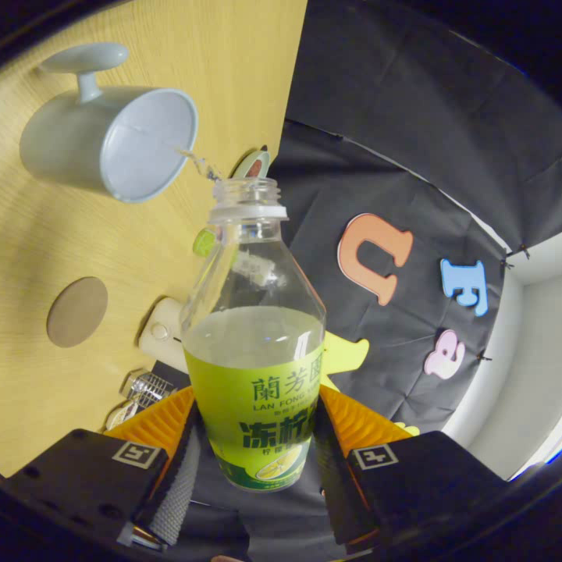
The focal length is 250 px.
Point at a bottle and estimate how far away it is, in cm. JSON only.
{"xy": [253, 311], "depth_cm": 9.0}
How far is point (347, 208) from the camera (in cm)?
78.4
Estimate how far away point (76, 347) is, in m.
0.31
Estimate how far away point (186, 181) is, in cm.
39.6
